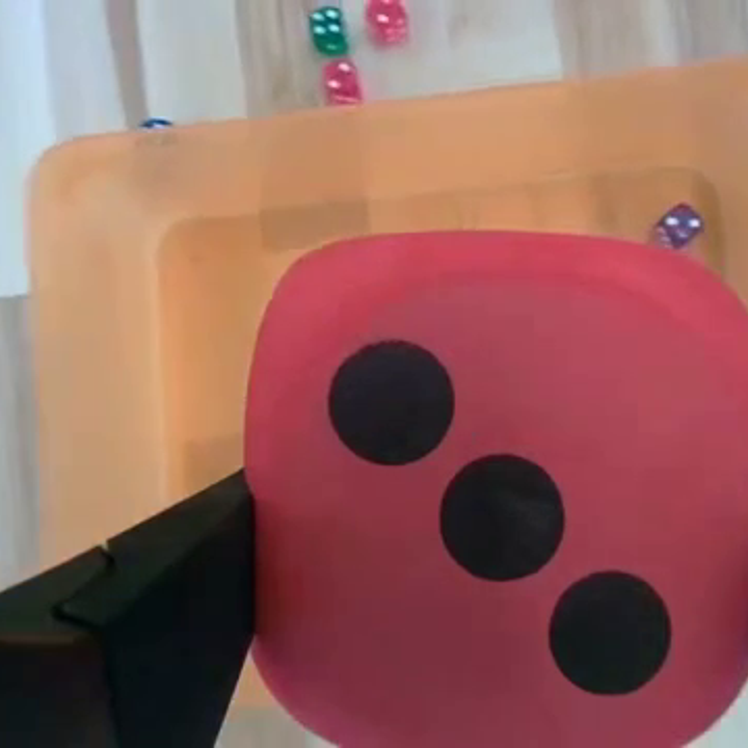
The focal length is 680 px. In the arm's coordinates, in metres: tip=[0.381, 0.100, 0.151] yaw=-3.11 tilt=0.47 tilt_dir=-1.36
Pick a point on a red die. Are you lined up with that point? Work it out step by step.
Red die: at (512, 489)
Going straight down, the gripper lands at: (505, 493)
Offset right in the picture ≈ 0.001 m
Offset up in the picture ≈ 0.002 m
Picture right, in the arm's axes = (cos(yaw), sin(yaw)) = (cos(-3.11), sin(-3.11)) = (-1.000, -0.032)
Picture up, in the arm's axes = (-sin(yaw), cos(yaw)) = (0.032, -1.000)
Move = offset right · picture right + offset up · picture up = 0.001 · (-1.000, -0.032) + 0.002 · (0.032, -1.000) = (-0.001, -0.002) m
Target = tip + move = (0.381, 0.100) + (-0.001, -0.002) = (0.380, 0.098) m
Length of the move = √((-0.001)² + (-0.002)²) = 0.002 m
Lined up (within 0.02 m)? 0.002 < 0.02, so yes
